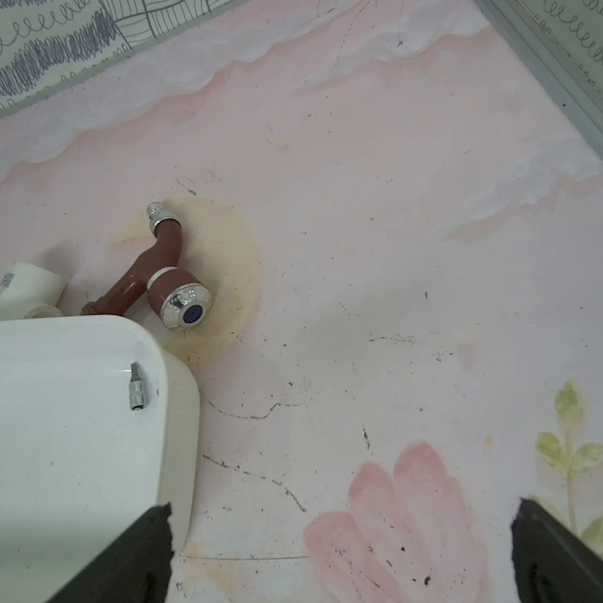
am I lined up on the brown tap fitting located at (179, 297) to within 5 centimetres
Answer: No.
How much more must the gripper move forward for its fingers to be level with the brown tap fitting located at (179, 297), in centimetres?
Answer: 16.7
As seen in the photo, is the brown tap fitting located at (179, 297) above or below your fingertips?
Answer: Above.
